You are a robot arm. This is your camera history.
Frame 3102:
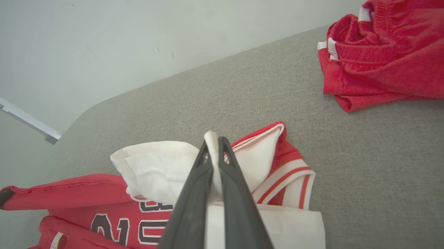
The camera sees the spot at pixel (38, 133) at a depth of 908 millimeters.
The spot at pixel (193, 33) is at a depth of 471 millimeters.
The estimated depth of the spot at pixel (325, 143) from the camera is 160 millimeters.
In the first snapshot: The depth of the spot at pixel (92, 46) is 532 millimeters.
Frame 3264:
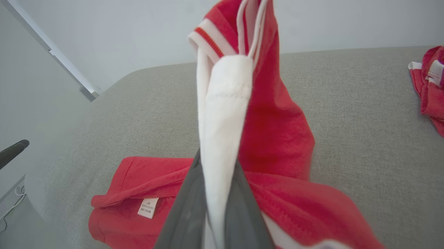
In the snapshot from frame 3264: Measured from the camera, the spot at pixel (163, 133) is 302 millimeters away.
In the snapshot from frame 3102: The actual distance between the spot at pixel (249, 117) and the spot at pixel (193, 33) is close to 372 millimeters.
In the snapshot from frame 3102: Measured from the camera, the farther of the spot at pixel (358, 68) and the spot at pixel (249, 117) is the spot at pixel (249, 117).
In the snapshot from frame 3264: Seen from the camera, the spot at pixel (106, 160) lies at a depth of 323 millimeters.
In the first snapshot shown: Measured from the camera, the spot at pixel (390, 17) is 169 millimeters away.
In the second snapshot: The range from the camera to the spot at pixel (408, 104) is 185 millimeters.
